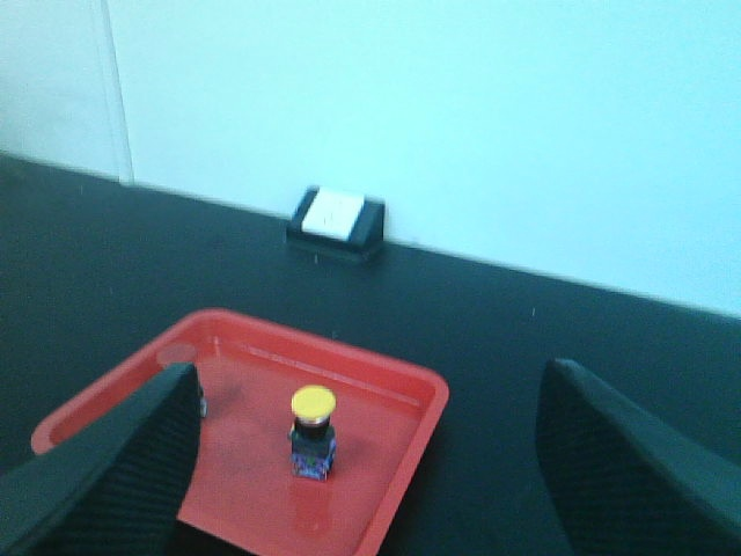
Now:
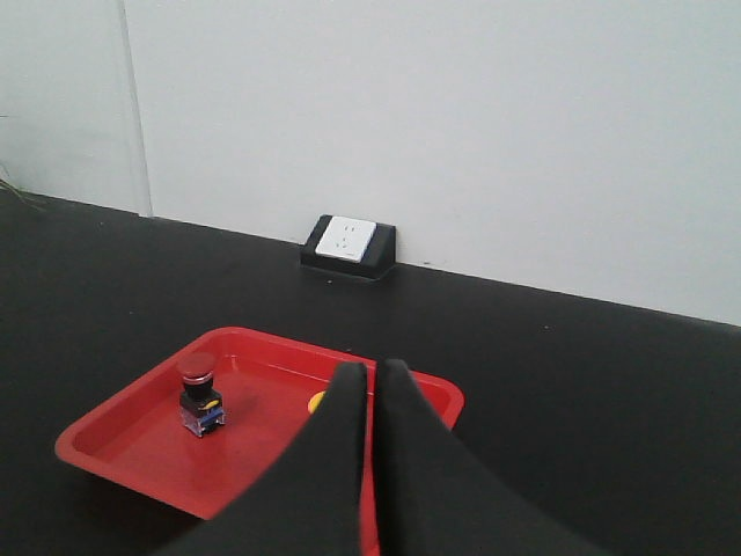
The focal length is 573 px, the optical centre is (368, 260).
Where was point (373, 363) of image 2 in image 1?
[359, 351]
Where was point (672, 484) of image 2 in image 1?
hidden
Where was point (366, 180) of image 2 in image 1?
[354, 153]
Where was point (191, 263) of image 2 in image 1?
[173, 236]
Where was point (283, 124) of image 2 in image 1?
[268, 92]
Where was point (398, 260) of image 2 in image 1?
[387, 235]
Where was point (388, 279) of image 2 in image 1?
[376, 257]
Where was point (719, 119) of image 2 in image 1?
[720, 105]
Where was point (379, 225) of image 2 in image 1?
[367, 199]
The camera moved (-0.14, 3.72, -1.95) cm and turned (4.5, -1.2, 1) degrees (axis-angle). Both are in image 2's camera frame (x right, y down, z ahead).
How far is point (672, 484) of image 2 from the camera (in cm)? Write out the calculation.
Same point in image 1: hidden, so can't triangulate
Depth by eye ≈ 53.7 cm
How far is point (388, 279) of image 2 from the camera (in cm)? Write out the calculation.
Same point in image 1: (376, 257)
Lens distortion: small
Corrected for the turn = (376, 257) rotated by (-4.5, 1.2, -1) degrees = (388, 302)
Disparity in y = 302 − 279 = 23 px
Pixels from centre = 302 − 260 = 42 px
Depth = (focal length × move down − pixels from centre × move ahead) / disparity = (573 × 3.72 − 42 × (-1.95)) / 23 = (2131.56 − (-81.9)) / 23 = 2213.46 / 23 = 96.2 cm
